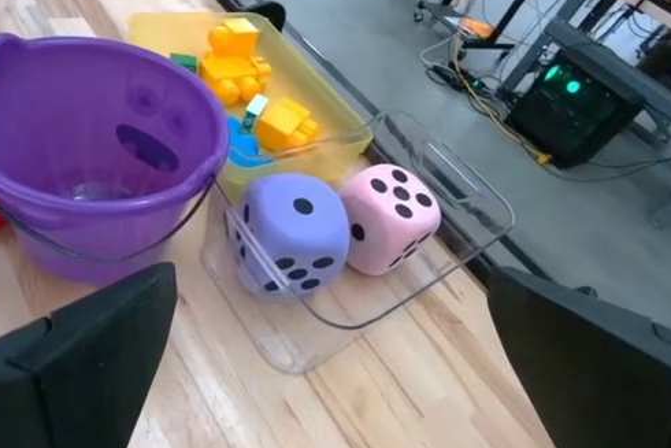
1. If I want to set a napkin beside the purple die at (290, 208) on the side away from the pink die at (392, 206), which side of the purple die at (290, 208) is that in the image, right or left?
left
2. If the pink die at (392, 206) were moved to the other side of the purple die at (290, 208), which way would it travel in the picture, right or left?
left
